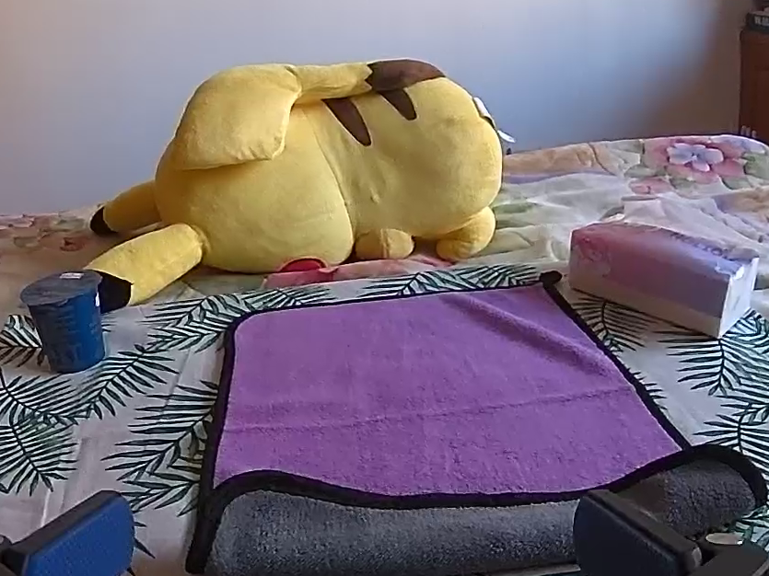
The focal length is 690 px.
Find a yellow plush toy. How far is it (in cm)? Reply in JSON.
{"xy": [334, 162], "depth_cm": 70.2}
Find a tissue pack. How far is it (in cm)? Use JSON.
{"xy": [666, 272], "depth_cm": 51.6}
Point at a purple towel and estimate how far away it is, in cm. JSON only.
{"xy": [426, 392], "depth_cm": 45.1}
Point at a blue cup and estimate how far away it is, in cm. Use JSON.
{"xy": [67, 323], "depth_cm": 49.1}
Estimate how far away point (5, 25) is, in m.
1.444
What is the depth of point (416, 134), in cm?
70.1
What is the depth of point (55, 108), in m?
1.567
